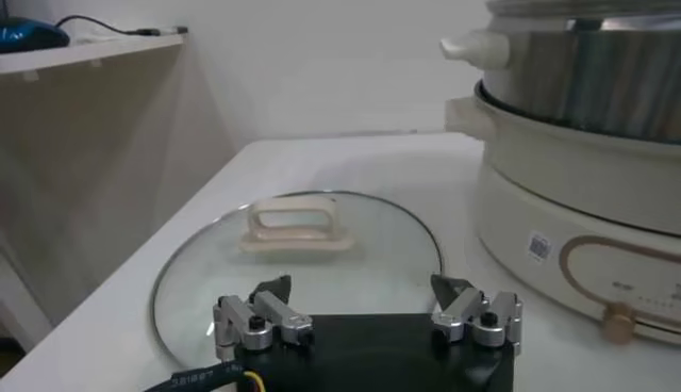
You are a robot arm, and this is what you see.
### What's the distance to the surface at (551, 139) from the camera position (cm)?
approximately 22.9 centimetres

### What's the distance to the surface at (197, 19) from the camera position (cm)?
approximately 62.0 centimetres

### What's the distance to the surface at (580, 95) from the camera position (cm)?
approximately 20.5 centimetres

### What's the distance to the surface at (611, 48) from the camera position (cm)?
approximately 18.5 centimetres

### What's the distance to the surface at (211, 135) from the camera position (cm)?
approximately 72.4 centimetres

